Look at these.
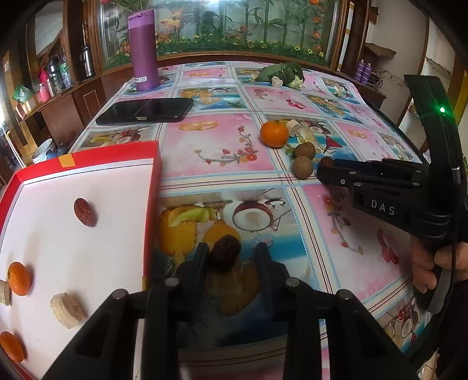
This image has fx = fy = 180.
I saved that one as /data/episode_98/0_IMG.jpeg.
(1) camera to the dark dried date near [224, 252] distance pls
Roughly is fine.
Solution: Roughly 12 centimeters
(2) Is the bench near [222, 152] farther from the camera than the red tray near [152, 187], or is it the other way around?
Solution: The bench
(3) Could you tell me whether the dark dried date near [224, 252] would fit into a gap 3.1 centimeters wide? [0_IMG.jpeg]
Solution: Yes
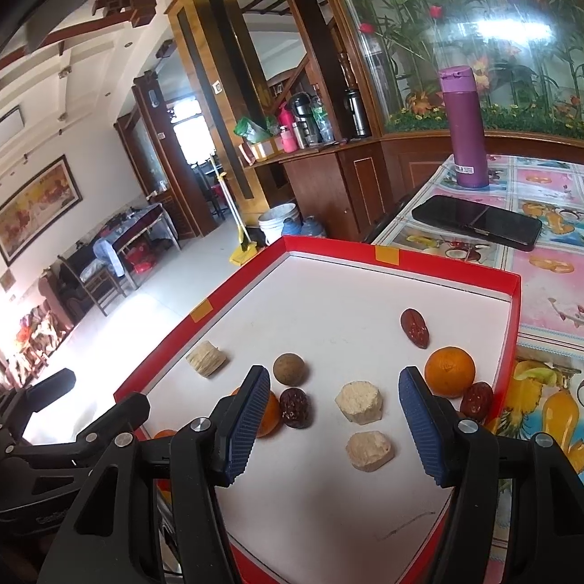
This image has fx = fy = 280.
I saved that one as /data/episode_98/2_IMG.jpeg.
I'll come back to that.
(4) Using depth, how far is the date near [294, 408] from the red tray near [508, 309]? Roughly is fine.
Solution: Roughly 18 centimeters
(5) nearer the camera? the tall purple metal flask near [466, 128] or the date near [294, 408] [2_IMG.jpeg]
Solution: The date
